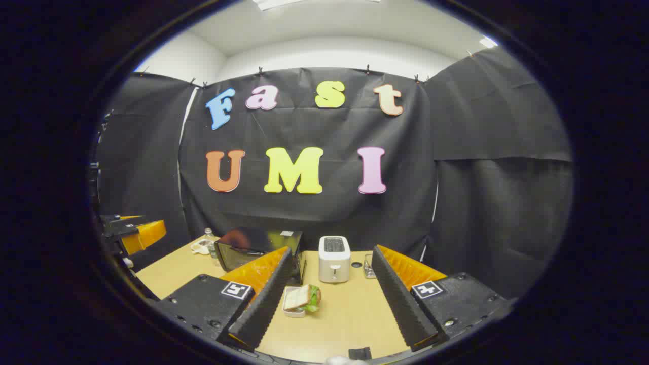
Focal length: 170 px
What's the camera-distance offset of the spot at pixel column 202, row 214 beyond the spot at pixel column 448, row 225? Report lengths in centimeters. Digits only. 21.5
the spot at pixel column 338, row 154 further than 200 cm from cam no
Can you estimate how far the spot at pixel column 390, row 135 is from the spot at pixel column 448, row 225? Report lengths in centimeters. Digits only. 74.6
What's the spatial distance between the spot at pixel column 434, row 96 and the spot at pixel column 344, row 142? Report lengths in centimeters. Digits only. 81.4
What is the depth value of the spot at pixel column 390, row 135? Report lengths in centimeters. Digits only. 93.0
